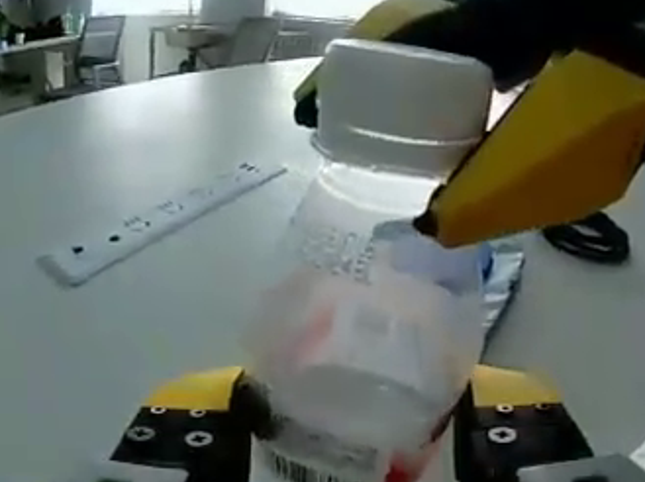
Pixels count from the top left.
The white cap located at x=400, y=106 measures 0.8 in across.
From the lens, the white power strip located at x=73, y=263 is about 10.2 in away.
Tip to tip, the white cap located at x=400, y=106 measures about 1.2 in.
